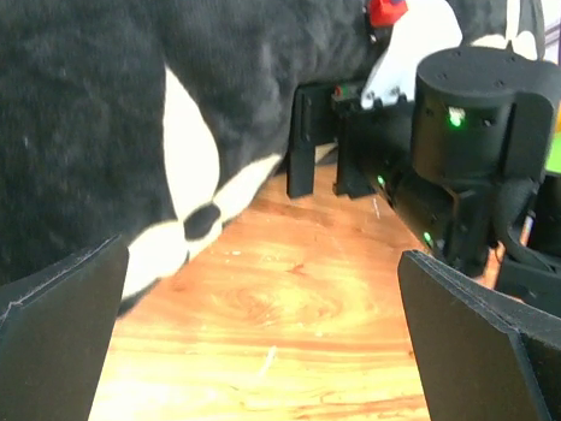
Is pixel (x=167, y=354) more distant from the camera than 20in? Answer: No
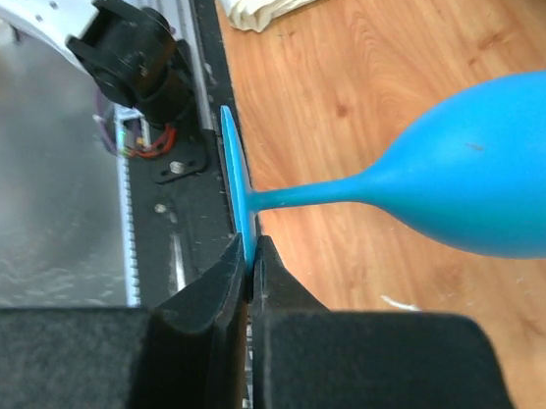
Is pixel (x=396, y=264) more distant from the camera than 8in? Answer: Yes
